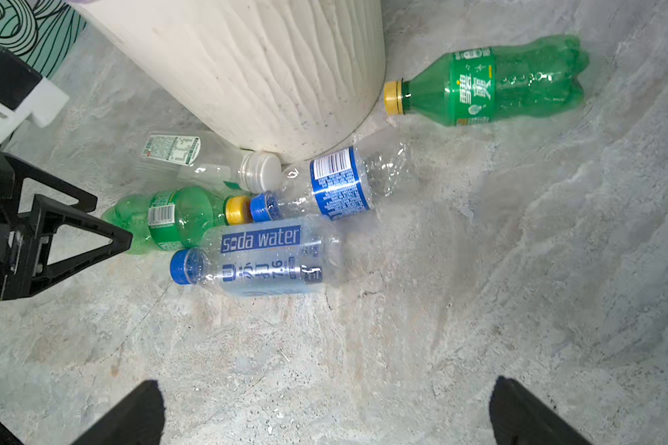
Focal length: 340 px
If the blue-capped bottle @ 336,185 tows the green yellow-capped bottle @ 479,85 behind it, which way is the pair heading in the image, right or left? left
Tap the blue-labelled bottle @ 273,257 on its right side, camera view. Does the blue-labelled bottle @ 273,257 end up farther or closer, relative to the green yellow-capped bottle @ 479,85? farther
